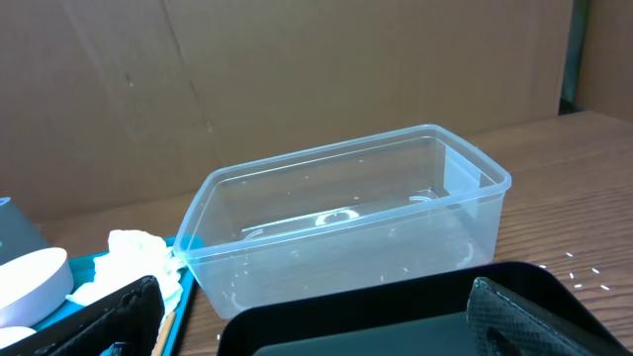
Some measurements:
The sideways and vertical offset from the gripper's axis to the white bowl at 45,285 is 0.306 m to the left and 0.190 m down.
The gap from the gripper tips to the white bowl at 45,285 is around 0.413 m.
